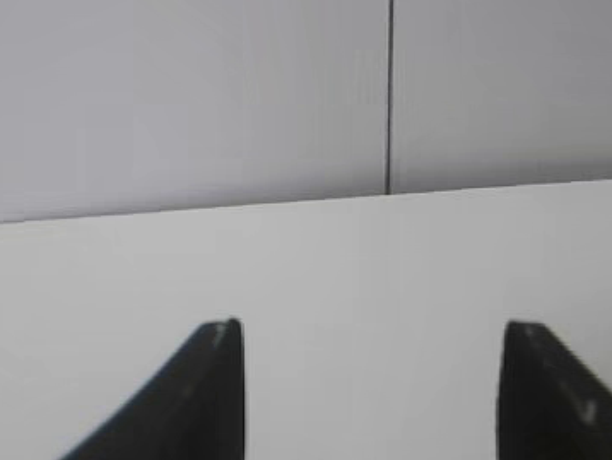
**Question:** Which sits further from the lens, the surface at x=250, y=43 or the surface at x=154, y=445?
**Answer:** the surface at x=250, y=43

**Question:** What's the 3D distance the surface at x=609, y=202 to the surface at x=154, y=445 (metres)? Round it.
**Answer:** 0.43 m

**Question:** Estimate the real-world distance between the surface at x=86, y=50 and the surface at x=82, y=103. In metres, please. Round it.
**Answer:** 0.03 m

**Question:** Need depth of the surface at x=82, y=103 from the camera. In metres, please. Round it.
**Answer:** 0.49 m

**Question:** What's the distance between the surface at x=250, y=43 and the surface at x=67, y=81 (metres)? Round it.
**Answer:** 0.11 m

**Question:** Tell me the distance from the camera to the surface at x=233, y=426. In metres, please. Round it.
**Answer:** 0.11 m

